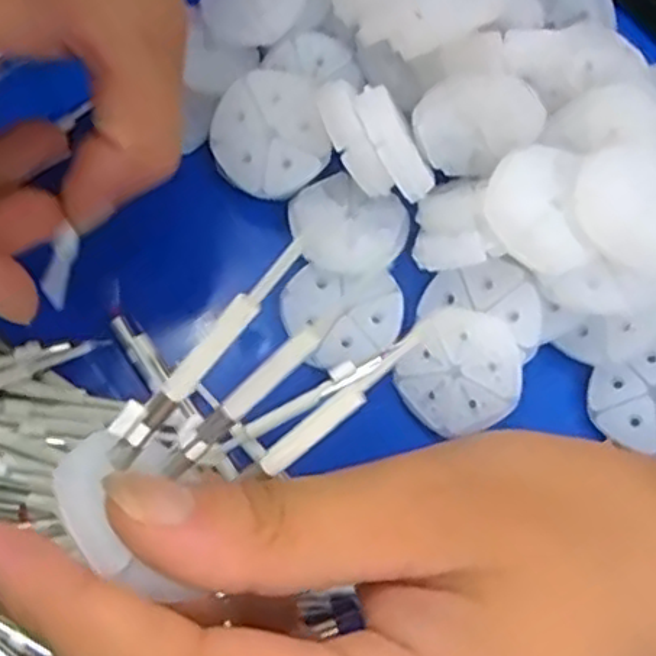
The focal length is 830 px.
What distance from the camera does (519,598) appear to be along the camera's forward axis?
0.148 metres

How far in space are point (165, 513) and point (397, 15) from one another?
0.571 ft

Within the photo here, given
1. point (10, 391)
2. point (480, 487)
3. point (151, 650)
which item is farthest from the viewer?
point (10, 391)

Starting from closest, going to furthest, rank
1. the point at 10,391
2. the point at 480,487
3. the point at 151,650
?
the point at 151,650 → the point at 480,487 → the point at 10,391

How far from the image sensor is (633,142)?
251 mm

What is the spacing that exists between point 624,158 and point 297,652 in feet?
0.581

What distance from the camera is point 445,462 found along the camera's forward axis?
6.36 inches

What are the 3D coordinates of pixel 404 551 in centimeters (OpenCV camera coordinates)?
(1.4, 4.1, 15.1)

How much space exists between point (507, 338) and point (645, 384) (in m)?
0.047

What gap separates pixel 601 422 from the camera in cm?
26.5

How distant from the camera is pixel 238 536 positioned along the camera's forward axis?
0.144m

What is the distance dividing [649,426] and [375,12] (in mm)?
152

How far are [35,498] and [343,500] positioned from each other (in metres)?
0.116

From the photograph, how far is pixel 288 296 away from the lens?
267 mm

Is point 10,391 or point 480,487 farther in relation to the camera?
point 10,391

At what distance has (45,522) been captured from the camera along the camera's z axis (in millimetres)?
230

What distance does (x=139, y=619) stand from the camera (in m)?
0.134

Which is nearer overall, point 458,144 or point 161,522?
point 161,522

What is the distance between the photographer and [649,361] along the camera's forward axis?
26.4cm

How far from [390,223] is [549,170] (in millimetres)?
51

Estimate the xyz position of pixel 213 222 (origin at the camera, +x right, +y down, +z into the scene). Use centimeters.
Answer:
(-3.9, -3.5, 27.8)

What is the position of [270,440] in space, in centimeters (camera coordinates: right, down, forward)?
(-1.9, 3.6, 25.6)
